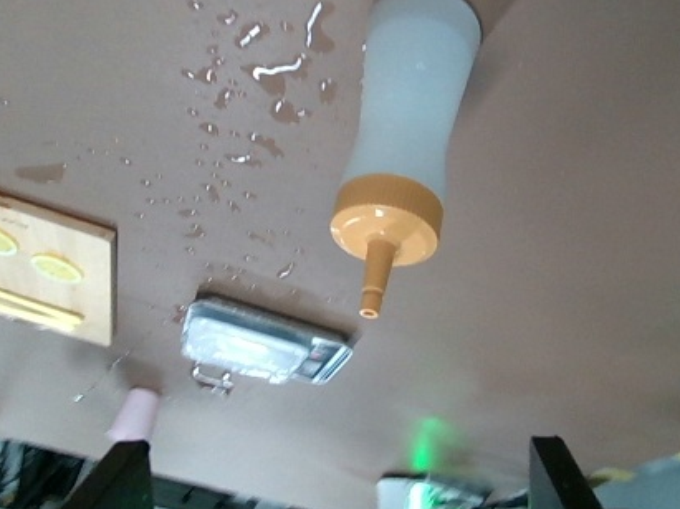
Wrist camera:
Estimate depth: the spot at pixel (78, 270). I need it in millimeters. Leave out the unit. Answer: 757
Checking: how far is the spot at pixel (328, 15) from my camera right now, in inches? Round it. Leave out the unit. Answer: 16
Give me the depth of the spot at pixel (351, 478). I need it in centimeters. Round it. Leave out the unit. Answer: 148
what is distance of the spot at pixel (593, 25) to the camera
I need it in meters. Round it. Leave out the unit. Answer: 0.36
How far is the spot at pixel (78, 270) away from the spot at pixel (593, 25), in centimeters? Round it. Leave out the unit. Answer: 62
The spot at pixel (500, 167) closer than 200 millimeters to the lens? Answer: no
